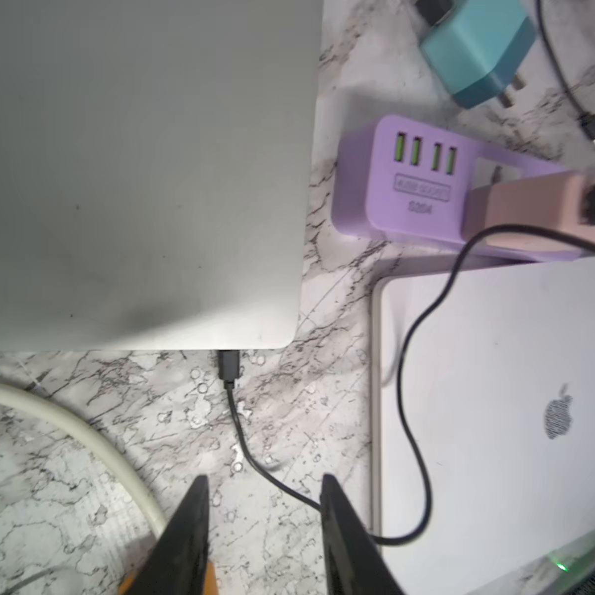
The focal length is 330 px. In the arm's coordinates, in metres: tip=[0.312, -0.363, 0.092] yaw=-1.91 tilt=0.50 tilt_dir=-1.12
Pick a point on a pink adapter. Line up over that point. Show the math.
Pink adapter: pixel (523, 211)
Going straight down, the gripper lands at: (200, 392)
Offset right in the picture ≈ 0.128 m
Offset up in the picture ≈ 0.080 m
Picture right, in the arm's axes = (cos(yaw), sin(yaw)) = (cos(-1.91), sin(-1.91)) = (-0.333, -0.943)
Picture up, in the arm's axes = (-sin(yaw), cos(yaw)) = (0.943, -0.333)
Move = offset right × picture right + offset up × picture up = 0.128 × (-0.333, -0.943) + 0.080 × (0.943, -0.333) = (0.033, -0.147) m
Target = tip + move = (0.312, -0.363) + (0.033, -0.147) = (0.345, -0.510) m
Distance to move = √(0.033² + (-0.147)²) = 0.151 m
Lined up already (within 0.02 m)? 0.151 ≥ 0.02, so no
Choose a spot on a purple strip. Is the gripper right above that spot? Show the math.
Purple strip: pixel (405, 175)
Going straight down, the gripper lands at: (200, 392)
Offset right in the picture ≈ 0.091 m
Offset up in the picture ≈ 0.098 m
Picture right, in the arm's axes = (cos(yaw), sin(yaw)) = (cos(-1.91), sin(-1.91)) = (-0.333, -0.943)
Picture up, in the arm's axes = (-sin(yaw), cos(yaw)) = (0.943, -0.333)
Move = offset right × picture right + offset up × picture up = 0.091 × (-0.333, -0.943) + 0.098 × (0.943, -0.333) = (0.062, -0.118) m
Target = tip + move = (0.312, -0.363) + (0.062, -0.118) = (0.374, -0.481) m
Distance to move = √(0.062² + (-0.118)²) = 0.133 m
Lined up (within 0.02 m)? 0.133 ≥ 0.02, so no
